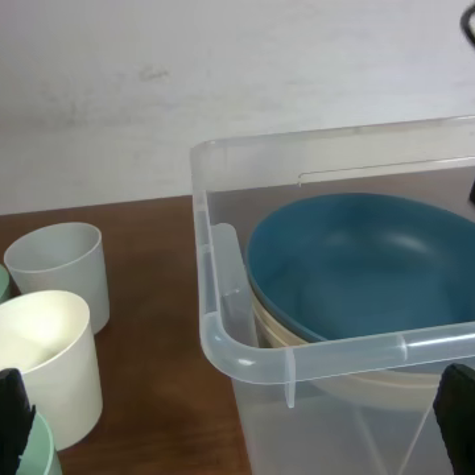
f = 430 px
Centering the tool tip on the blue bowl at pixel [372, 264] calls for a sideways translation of 11.8 cm right.
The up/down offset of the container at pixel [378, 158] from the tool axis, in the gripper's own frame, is 3.7 cm down.
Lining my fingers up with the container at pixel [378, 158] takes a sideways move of 13.0 cm right.
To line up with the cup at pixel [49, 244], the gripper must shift left.
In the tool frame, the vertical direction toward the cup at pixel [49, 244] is down.
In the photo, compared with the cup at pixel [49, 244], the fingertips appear lower.
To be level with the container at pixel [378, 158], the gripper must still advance 32.0 cm.
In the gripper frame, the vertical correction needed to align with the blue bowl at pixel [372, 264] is 11.3 cm down.
